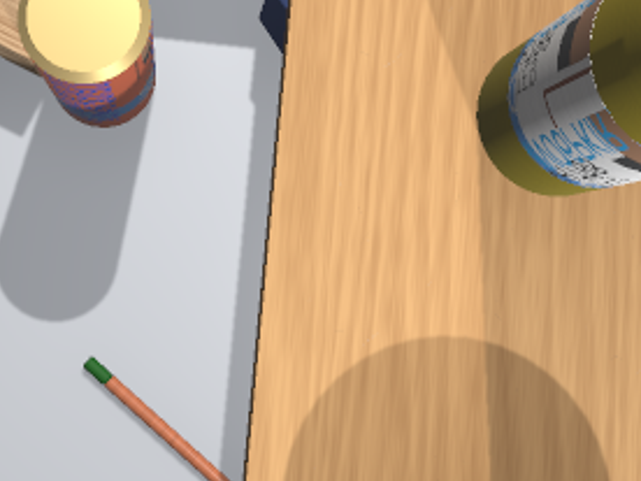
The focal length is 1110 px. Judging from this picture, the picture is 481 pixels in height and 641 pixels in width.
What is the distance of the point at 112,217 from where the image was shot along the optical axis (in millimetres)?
560

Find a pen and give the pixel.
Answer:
(163,431)

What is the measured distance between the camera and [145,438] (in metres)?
0.558

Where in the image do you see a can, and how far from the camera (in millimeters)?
(91, 38), 429 millimeters

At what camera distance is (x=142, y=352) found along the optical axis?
559 mm

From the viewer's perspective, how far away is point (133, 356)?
1.833 feet
